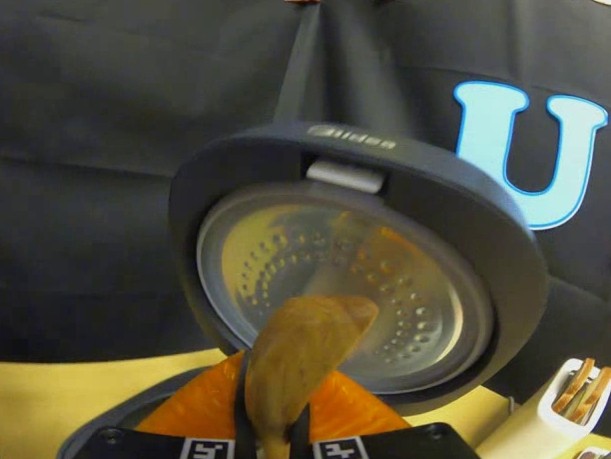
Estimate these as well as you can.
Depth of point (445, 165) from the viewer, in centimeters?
Somewhere near 11.5 centimeters.
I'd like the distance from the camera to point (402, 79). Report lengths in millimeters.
I'd say 688 millimeters.
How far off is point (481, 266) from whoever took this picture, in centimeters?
11.9 centimeters from the camera.
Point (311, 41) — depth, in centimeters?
Around 81.0 centimeters.
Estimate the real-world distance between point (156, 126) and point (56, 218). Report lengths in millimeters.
About 425 millimeters apart.
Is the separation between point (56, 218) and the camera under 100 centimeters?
yes
